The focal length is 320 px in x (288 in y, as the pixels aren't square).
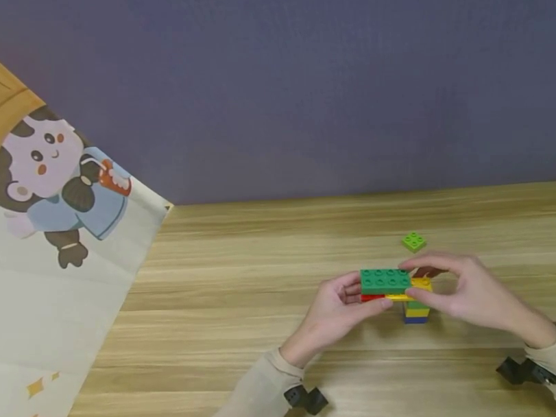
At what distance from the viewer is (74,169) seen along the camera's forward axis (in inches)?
23.51

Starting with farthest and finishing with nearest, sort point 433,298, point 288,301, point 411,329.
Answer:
point 288,301, point 411,329, point 433,298

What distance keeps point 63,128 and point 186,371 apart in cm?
48.0

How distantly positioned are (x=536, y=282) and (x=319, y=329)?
14.95 inches

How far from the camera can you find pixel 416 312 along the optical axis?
1.465ft

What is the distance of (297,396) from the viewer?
39.7 cm

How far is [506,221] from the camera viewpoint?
55.4cm

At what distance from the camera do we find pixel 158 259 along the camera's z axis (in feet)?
2.355

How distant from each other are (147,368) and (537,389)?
0.580 meters

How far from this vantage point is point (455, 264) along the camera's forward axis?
1.169 ft

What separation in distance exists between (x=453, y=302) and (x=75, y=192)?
1.991ft

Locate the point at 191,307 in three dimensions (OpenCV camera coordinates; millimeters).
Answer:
(-152, 199, 617)

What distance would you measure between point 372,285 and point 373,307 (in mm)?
31

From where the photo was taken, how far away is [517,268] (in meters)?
0.494

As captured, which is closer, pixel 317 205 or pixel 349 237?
pixel 349 237

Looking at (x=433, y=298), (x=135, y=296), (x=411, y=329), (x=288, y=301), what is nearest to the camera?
(x=433, y=298)

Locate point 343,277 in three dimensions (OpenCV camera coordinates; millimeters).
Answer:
(91, 107, 437)

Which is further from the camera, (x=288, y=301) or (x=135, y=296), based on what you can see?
(x=135, y=296)

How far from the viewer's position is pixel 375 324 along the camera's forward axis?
1.656 feet

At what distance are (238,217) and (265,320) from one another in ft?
0.867

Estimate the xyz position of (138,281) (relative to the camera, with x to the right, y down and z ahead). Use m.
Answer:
(-0.269, 0.160, 0.690)

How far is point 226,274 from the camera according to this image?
65.1 cm
